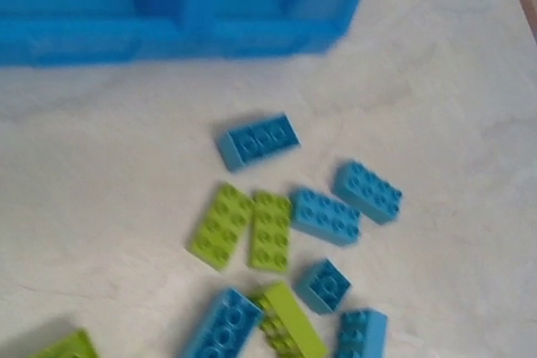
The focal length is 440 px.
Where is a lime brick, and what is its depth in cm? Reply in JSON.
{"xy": [228, 216], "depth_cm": 34.3}
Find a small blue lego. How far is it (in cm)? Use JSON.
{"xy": [370, 194], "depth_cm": 39.4}
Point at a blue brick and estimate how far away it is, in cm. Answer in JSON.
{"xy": [212, 351], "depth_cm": 29.9}
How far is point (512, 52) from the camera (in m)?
0.62
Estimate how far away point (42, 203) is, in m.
0.30
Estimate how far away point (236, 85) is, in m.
0.39
